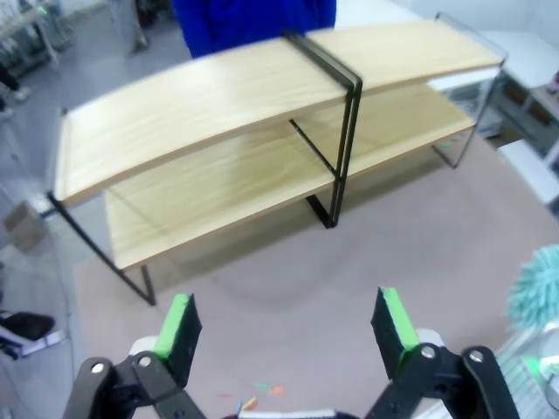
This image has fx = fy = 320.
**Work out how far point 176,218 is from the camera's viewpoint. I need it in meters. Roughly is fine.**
0.51 m

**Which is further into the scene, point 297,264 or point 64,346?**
point 64,346

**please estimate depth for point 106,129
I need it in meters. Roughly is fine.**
0.38 m

